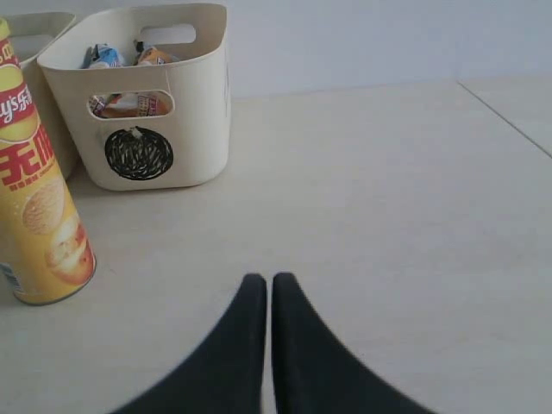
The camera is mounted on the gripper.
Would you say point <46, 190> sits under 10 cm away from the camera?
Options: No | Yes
No
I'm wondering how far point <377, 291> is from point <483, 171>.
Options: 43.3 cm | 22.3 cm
22.3 cm
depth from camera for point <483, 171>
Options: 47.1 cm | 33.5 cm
47.1 cm
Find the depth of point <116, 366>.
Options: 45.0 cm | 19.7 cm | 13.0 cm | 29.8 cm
29.8 cm
